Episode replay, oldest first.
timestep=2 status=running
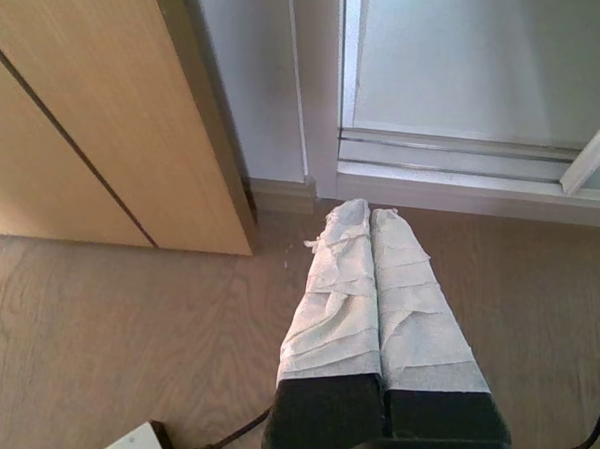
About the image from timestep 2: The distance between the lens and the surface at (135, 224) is 26.9 in.
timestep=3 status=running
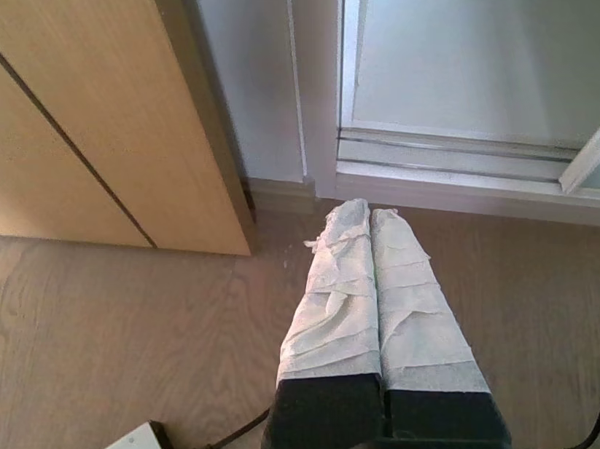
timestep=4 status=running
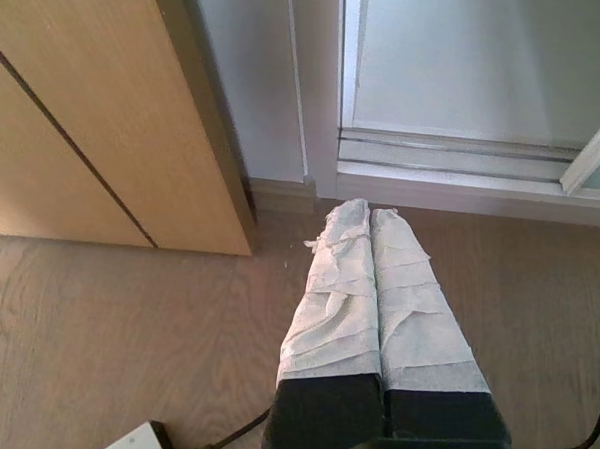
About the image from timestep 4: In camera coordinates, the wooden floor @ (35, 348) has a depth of 27.9 in.
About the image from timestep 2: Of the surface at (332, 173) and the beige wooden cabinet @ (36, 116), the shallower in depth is the beige wooden cabinet @ (36, 116).
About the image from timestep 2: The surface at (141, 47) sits 15.0 in from the camera.
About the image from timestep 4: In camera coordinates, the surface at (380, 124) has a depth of 31.2 in.
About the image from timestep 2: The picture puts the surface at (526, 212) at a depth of 30.3 in.
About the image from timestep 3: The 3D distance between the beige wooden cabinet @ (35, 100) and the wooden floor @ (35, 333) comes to 16.2 in.
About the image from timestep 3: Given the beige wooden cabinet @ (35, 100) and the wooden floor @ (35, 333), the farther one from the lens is the wooden floor.
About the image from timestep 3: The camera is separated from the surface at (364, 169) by 29.9 in.
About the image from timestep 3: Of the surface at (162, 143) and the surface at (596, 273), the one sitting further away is the surface at (596, 273).
